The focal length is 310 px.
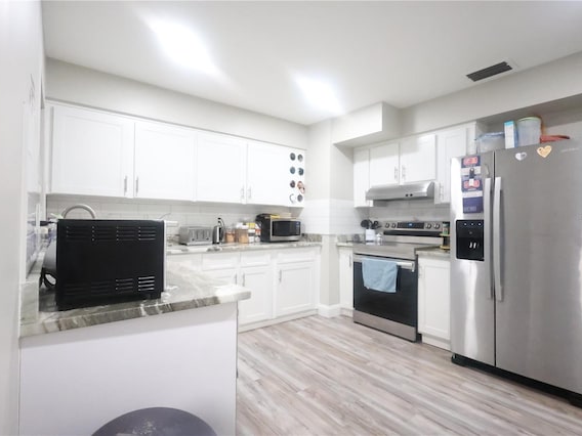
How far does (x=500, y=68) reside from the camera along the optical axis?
2606 millimetres

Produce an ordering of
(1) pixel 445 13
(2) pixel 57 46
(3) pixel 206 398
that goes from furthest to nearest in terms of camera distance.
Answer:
(2) pixel 57 46
(1) pixel 445 13
(3) pixel 206 398

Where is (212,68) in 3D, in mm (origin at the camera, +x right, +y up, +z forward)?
(-680, 1301, 2667)

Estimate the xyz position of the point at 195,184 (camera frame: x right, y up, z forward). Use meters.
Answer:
(-1.02, 0.35, 3.27)

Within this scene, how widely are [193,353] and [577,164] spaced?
2493 millimetres

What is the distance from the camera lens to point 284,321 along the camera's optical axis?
3.58 meters

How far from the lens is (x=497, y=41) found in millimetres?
2262

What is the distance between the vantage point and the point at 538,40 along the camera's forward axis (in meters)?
2.24

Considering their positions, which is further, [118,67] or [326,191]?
[326,191]

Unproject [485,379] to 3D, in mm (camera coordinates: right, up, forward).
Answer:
(1444, -1200, 2310)

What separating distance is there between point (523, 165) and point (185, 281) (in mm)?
2360

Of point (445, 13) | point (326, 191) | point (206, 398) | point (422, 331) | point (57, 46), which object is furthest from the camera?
point (326, 191)

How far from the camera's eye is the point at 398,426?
1754mm

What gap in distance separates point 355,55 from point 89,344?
2552 mm

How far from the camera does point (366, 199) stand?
12.5ft

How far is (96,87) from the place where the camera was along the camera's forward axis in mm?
2733

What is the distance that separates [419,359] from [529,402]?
752mm

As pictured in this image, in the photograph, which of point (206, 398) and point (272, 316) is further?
point (272, 316)

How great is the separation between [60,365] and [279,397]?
4.77 ft

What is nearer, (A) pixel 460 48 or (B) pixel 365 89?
(A) pixel 460 48

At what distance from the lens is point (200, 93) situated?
3.19 meters

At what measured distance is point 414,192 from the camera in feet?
10.8

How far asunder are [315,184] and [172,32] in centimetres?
238
